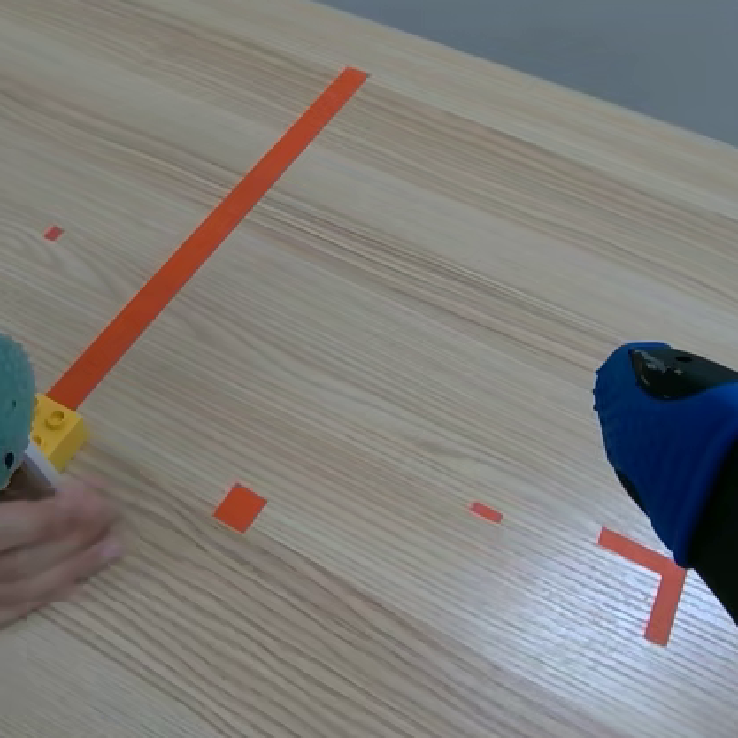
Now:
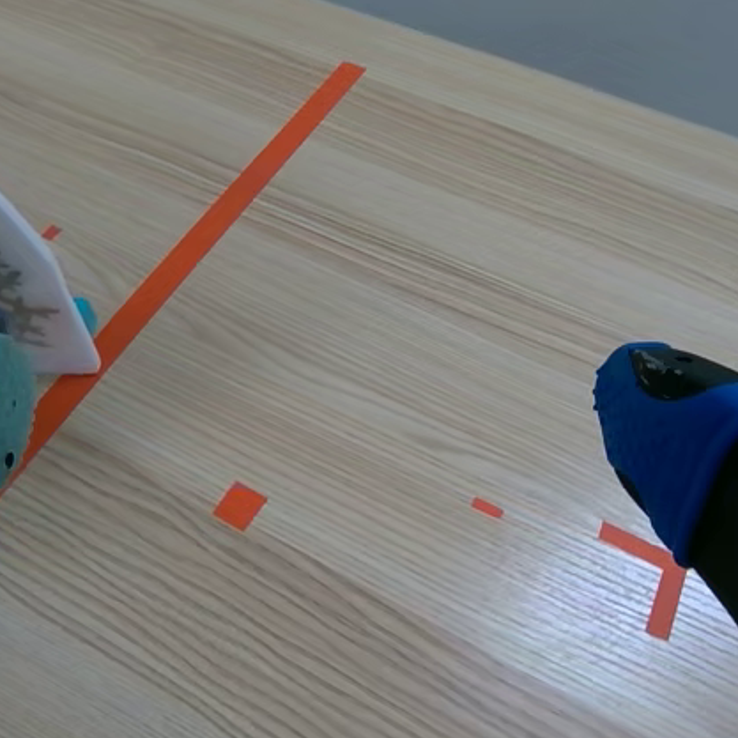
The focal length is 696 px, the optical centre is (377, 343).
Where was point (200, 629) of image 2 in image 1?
[199, 630]
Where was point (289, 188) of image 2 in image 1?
[291, 192]
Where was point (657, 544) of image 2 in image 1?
[656, 549]
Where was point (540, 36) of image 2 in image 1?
[542, 44]
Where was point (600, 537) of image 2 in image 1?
[599, 542]
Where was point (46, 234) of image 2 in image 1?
[49, 235]
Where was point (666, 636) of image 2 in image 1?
[664, 642]
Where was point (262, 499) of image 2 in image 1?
[262, 502]
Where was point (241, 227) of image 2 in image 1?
[244, 230]
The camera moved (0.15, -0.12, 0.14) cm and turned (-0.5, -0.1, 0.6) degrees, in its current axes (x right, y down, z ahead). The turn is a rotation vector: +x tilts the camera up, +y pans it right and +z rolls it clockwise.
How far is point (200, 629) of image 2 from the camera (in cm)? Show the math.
In image 1: (199, 630)
Lens distortion: small
Corrected for the turn = (199, 630) rotated by (0.5, 0.1, -0.6) degrees = (204, 625)
Shift in x = 204 - 200 = 4 px, too small to triangulate
Depth by eye ≈ 30.7 cm
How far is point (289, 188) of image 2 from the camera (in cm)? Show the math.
In image 1: (291, 192)
Lens distortion: small
Corrected for the turn = (291, 192) rotated by (0.5, 0.1, -0.6) degrees = (290, 187)
Shift in x = 290 - 289 = 1 px, too small to triangulate
Depth by eye ≈ 45.0 cm
